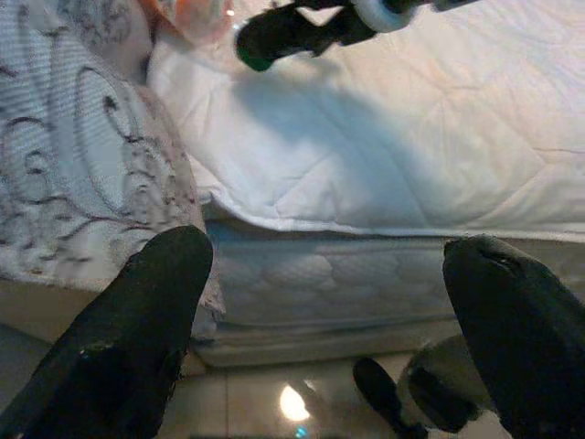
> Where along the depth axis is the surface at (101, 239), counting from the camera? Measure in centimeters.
15.2 cm
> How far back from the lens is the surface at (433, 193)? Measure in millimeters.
321 mm
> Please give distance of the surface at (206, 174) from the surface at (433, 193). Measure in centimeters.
19.2 cm
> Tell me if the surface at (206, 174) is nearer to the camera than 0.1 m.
No
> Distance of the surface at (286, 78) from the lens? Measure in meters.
0.323 m
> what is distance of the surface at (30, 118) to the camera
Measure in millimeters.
128 mm
